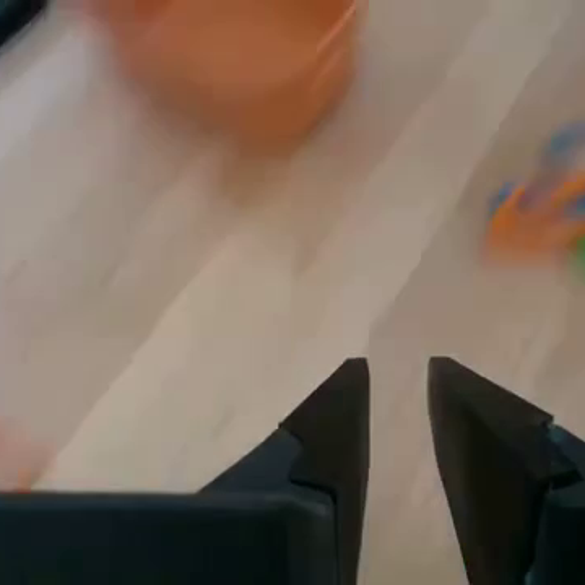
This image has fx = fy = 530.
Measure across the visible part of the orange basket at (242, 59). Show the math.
Actual span: about 12.1 cm
Edge pixels: (130, 73), (353, 73)
Apparent span = 353 - 130 = 223 px
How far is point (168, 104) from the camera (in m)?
0.302
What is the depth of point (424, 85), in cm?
31.8
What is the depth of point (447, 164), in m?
0.294
